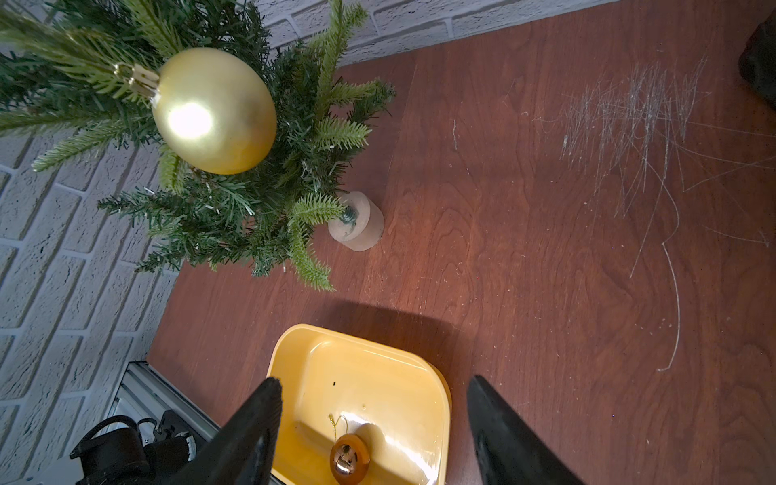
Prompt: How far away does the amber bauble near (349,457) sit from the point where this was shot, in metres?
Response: 0.318

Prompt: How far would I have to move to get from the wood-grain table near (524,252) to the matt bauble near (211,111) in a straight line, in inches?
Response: 13.0

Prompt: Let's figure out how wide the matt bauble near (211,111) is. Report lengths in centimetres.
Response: 5.4

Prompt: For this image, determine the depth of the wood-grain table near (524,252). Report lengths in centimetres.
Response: 32.4

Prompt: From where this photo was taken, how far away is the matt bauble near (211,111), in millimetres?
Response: 125

